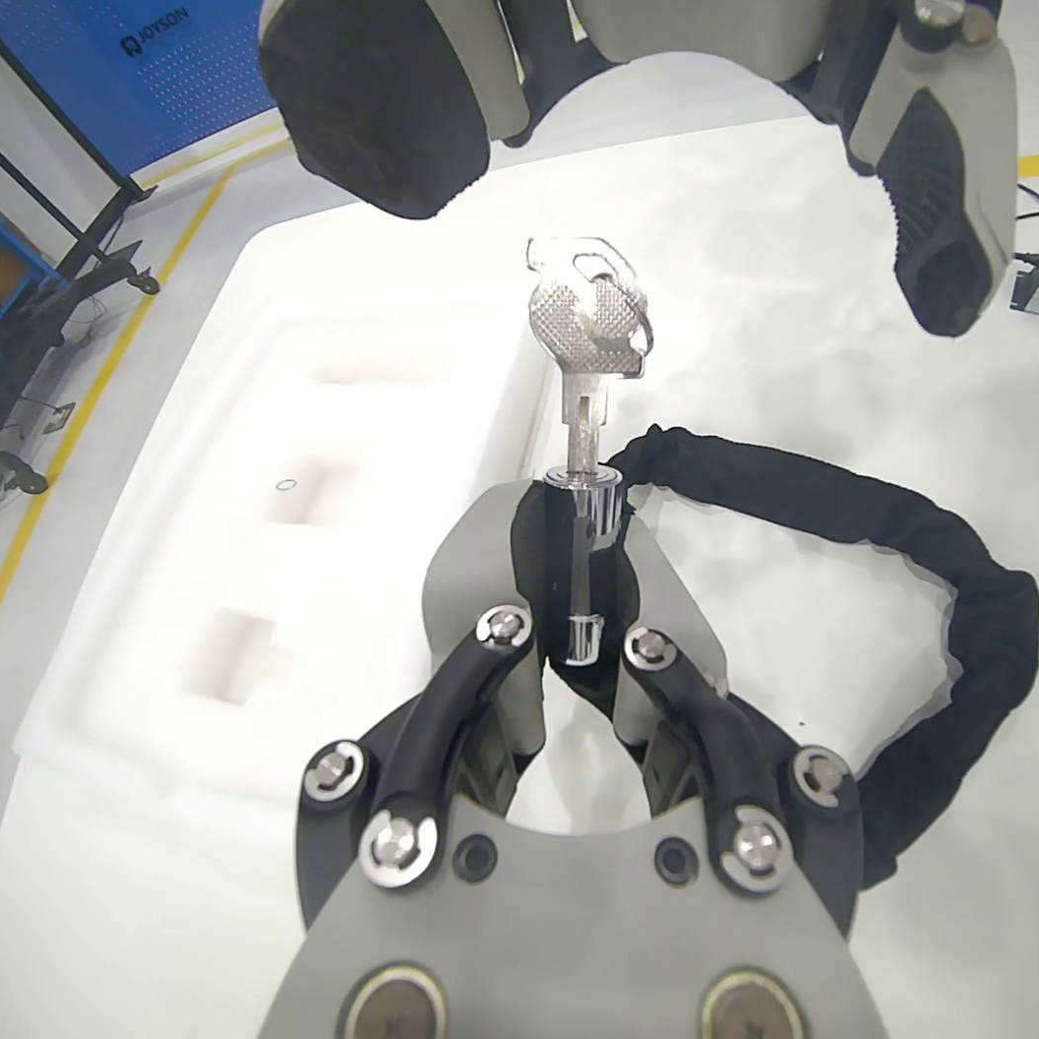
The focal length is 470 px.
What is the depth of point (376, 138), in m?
0.104
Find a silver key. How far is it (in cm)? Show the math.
Location: (587, 308)
Edges: (554, 358), (652, 342)
Apparent span = √((652 - 554)² + (358 - 342)²) = 99 px
True span ≈ 2.0 cm
Distance from the camera = focal length · true span / apparent span = 470 · 2.0 / 99 = 9.5 cm
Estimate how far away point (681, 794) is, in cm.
7.0
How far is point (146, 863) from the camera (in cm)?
20.3
